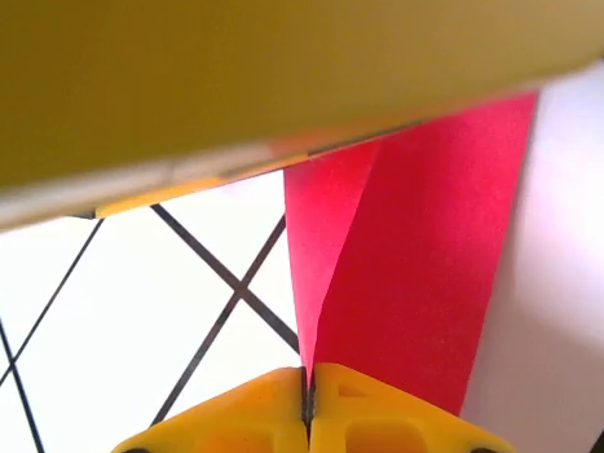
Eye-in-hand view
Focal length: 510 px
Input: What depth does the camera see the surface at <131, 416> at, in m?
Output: 0.17
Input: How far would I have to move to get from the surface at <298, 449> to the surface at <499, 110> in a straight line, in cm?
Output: 9
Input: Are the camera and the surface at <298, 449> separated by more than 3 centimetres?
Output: Yes.
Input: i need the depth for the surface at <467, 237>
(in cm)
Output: 12
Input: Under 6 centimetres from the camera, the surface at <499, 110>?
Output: No.
